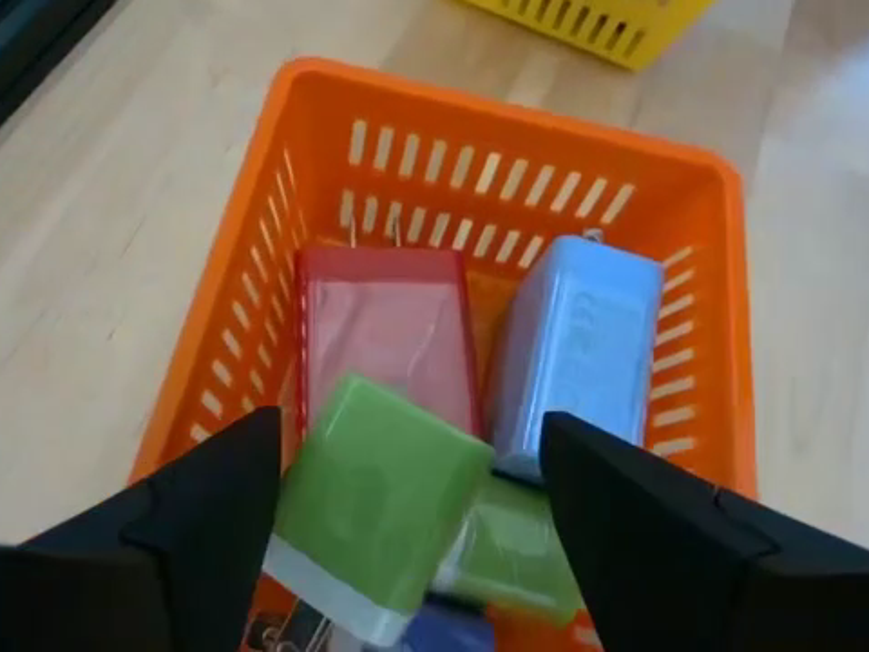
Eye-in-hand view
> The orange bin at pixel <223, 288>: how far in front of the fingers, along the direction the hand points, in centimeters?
Around 1.9 cm to go.
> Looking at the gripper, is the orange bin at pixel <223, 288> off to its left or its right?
From what I can see, left.
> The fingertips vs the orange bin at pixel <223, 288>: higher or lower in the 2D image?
In the 2D image, the fingertips appear lower than the orange bin at pixel <223, 288>.
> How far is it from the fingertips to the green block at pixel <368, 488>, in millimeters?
That's about 14 mm.
